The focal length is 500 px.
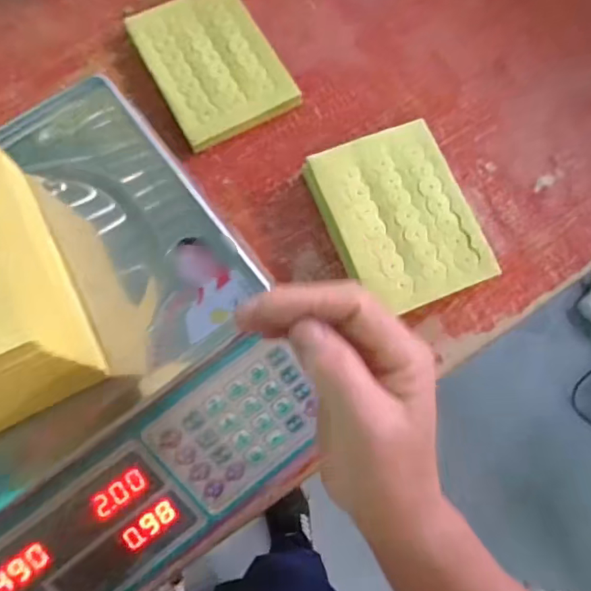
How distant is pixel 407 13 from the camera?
1.700 feet

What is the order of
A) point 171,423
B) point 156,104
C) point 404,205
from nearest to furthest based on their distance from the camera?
1. point 171,423
2. point 404,205
3. point 156,104

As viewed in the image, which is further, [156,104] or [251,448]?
[156,104]

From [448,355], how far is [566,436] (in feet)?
3.592

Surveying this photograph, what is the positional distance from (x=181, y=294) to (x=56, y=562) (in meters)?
0.193

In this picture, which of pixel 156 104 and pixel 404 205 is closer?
pixel 404 205

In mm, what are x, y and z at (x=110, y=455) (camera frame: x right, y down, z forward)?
(-121, 105, 343)

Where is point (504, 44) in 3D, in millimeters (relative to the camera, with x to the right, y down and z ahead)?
(216, -259, 499)

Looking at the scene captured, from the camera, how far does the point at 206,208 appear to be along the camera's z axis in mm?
358

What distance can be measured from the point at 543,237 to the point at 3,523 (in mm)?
472

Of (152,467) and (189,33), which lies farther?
(189,33)

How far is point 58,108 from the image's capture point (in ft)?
1.195

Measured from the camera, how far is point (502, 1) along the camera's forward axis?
1.670ft

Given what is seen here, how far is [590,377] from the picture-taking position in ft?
4.173

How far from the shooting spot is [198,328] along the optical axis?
13.22 inches

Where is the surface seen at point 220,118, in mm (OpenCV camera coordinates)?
(-71, -167, 471)

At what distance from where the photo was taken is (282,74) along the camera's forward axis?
482mm

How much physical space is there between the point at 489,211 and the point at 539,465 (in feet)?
3.704

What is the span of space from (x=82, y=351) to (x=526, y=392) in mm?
1333

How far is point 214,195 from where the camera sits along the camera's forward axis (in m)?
0.464

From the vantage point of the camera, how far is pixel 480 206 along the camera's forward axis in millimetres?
465

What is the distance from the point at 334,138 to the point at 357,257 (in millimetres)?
136

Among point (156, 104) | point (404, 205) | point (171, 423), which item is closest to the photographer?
point (171, 423)
